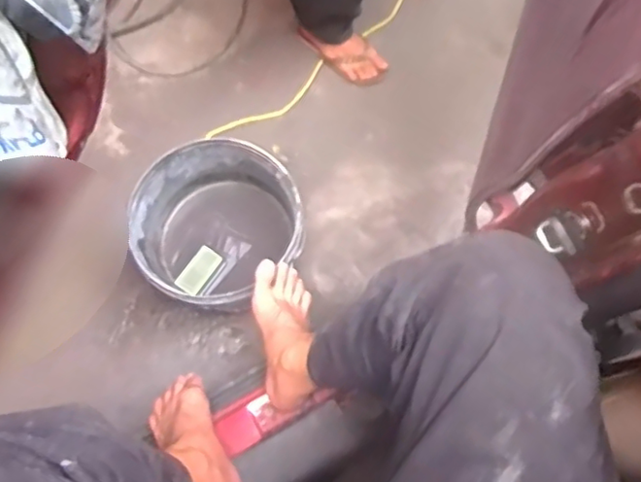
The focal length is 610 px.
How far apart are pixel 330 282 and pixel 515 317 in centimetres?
90.6

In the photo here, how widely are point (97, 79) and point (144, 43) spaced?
1.979ft

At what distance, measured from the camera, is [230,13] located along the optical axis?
149.5cm

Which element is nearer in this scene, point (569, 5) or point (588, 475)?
point (588, 475)

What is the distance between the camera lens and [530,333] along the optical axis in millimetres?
474

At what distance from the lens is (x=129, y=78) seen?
1.424 m

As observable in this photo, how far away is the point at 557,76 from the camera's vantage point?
25.82 inches

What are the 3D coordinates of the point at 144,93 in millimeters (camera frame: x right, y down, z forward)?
(-417, -348, 1441)

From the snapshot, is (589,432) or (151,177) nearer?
(589,432)

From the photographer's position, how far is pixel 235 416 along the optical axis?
0.895m

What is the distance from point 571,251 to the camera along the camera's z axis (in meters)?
0.592

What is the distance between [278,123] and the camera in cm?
144.4

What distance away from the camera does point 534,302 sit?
47.7 centimetres

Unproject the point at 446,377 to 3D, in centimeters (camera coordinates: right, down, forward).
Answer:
(10.4, 11.3, 50.4)

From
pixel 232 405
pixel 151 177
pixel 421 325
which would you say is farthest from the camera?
pixel 151 177

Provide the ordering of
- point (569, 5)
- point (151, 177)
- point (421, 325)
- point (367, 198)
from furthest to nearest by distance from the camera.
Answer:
point (367, 198)
point (151, 177)
point (569, 5)
point (421, 325)

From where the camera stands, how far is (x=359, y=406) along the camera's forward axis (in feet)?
2.782

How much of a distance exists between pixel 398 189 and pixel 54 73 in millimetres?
811

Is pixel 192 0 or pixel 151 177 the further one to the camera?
pixel 192 0

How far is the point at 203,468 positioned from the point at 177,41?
3.459 feet

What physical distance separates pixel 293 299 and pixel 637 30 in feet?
1.989

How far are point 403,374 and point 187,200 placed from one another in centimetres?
80.2

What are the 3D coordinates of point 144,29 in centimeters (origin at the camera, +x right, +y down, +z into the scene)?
(-42.0, -50.3, 145.1)
